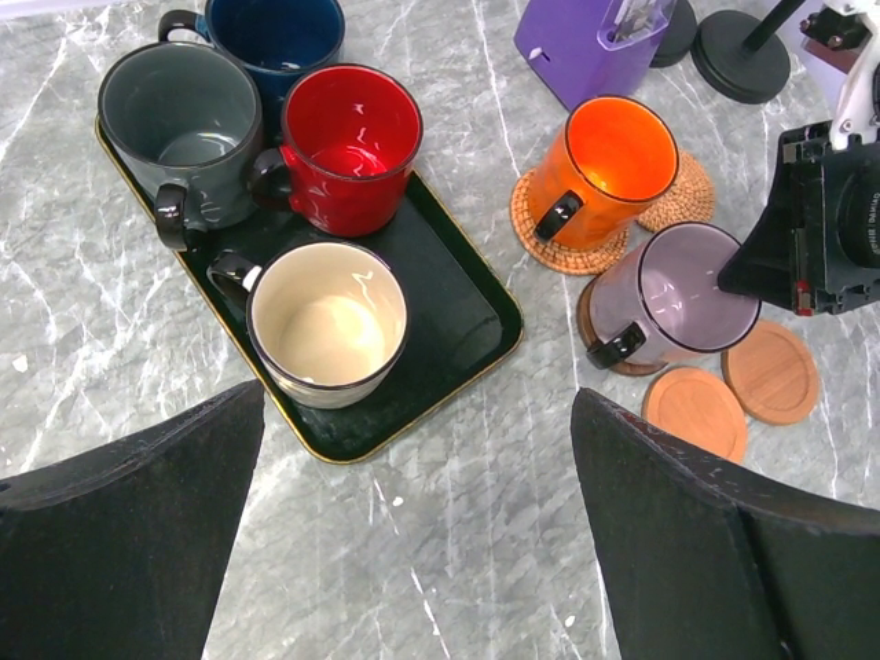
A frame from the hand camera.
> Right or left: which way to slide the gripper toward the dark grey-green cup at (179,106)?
To reach the dark grey-green cup at (179,106), the hand has to go left.
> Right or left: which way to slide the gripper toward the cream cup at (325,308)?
To reach the cream cup at (325,308), the hand has to go left.
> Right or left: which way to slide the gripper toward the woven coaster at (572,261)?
To reach the woven coaster at (572,261), the hand has to go right.
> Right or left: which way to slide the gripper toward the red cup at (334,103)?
To reach the red cup at (334,103), the hand has to go left.
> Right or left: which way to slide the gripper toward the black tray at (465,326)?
To reach the black tray at (465,326), the hand has to go right.
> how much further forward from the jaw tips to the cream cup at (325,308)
For the fingertips to be even with the cream cup at (325,308), the arm must advance 165 mm.
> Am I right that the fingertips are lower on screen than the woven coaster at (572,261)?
Yes.
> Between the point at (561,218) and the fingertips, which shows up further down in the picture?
In the picture, the fingertips appear further down.
